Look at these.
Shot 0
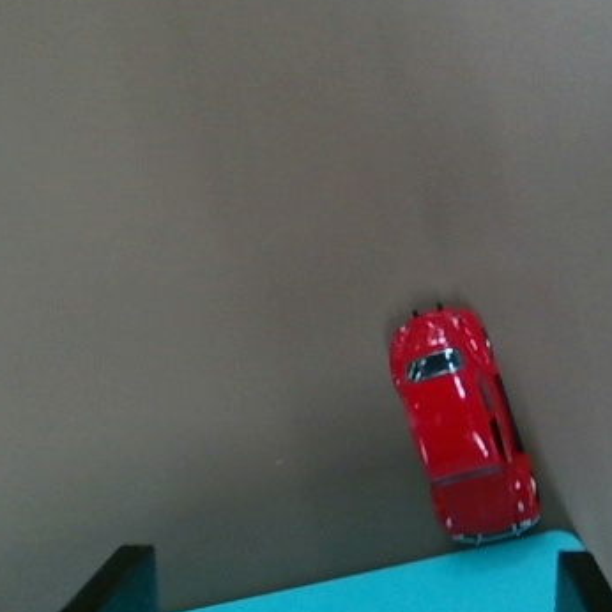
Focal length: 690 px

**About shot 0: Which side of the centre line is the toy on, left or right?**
Right.

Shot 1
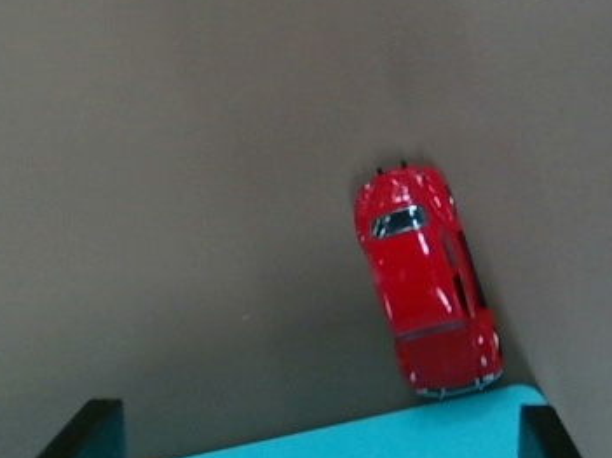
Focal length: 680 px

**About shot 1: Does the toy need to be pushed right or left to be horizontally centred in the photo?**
Left.

